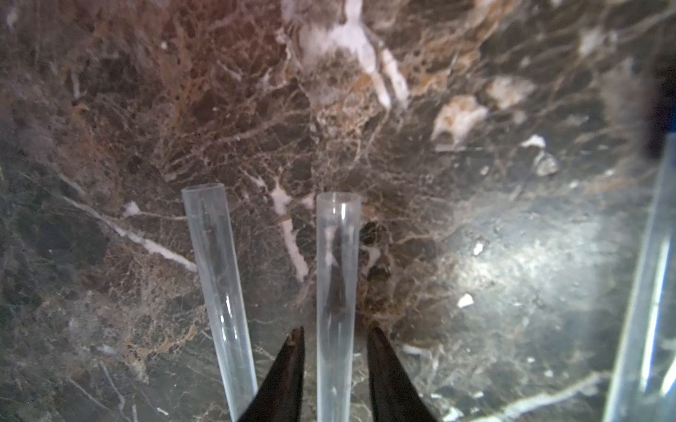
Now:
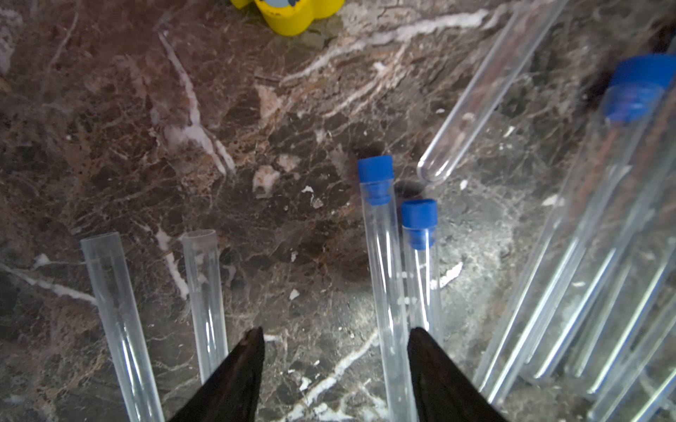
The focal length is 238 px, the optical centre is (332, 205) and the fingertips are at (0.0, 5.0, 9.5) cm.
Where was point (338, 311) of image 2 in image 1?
[535, 337]
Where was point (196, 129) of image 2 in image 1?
[352, 30]
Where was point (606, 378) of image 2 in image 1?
out of view
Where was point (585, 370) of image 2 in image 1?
out of view
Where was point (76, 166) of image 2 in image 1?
[173, 88]
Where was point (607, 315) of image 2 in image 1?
out of view
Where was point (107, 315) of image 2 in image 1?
[208, 283]
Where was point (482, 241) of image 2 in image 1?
out of view
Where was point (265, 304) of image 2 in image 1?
[417, 307]
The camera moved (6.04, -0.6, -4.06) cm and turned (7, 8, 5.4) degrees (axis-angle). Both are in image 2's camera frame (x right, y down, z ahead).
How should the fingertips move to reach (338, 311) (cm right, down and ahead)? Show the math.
Match in image 1: (535, 337)
Lens distortion: small
With the camera's turn undone = (535, 337) rotated by (-7, -8, -5.4) degrees = (507, 343)
Parallax in x = 507 - 338 = 169 px
Pixels from centre = 507 - 332 = 175 px
Depth = (focal length · move right - pixels from centre · move ahead) / parallax = (238 · 6.04 - 175 · (-4.06)) / 169 = (1437.52 - (-710.5)) / 169 = 2148.02 / 169 = 12.7 cm
Right of the camera ≈ 0.3 cm
Down from the camera ≈ 5.3 cm
Offset = (right, down, depth) - fingertips = (0.3, 5.3, 12.7) - (0.0, 5.0, 9.5) = (0.3, 0.3, 3.2) cm
If I closed now, would that point be between the fingertips? no
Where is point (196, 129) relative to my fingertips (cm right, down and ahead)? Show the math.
Match in image 1: (352, 30)
Lens distortion: small
With the camera's turn undone = (352, 30) rotated by (-7, -8, -5.4) degrees = (304, 71)
Parallax in x = 304 - 196 = 108 px
Pixels from centre = 304 - 332 = -28 px
Depth = (focal length · move right - pixels from centre · move ahead) / parallax = (238 · 6.04 - (-28) · (-4.06)) / 108 = (1437.52 - 113.68) / 108 = 1323.84 / 108 = 12.3 cm
Right of the camera ≈ -7.1 cm
Down from the camera ≈ -3.7 cm
Offset = (right, down, depth) - fingertips = (-7.1, -3.7, 12.3) - (0.0, 5.0, 9.5) = (-7.1, -8.7, 2.8) cm
If I closed now, would that point be between the fingertips? no
